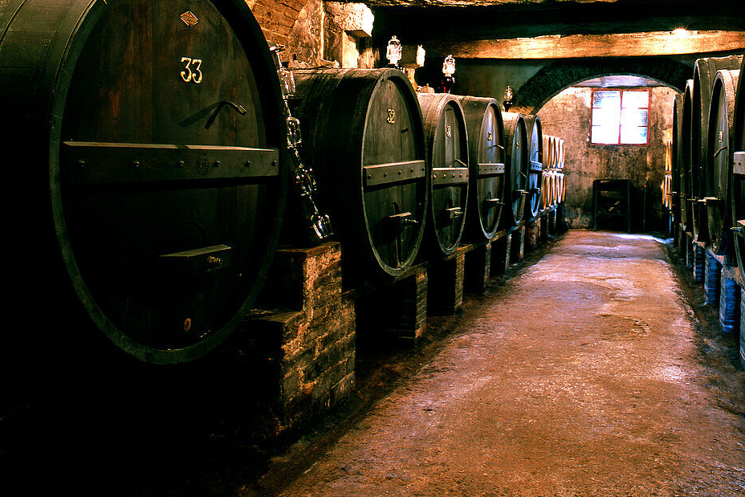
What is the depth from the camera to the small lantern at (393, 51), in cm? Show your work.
Edges: (394, 35), (393, 67)
Real size across the view ≈ 36.2 cm
Apparent size = √((394 - 393)² + (67 - 35)²) = 32 px
Focal length ≈ 610 px
Depth = focal length · real size / apparent size = 610 · 36.2 / 32 = 690.1 cm
